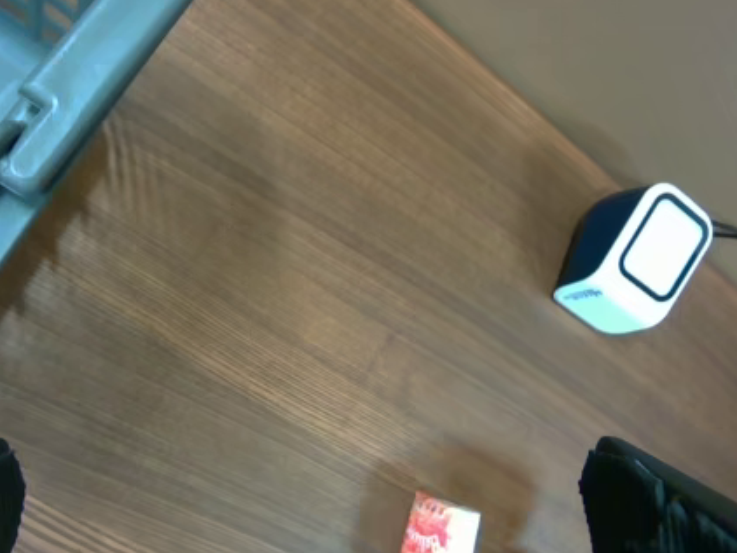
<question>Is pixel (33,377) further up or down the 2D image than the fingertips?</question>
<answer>up</answer>
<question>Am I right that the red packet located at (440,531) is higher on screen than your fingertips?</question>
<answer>no</answer>
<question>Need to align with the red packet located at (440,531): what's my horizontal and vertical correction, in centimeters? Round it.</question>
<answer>10 cm to the right; 29 cm down</answer>
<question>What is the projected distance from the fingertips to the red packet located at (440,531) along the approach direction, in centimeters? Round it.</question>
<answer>about 22 cm</answer>
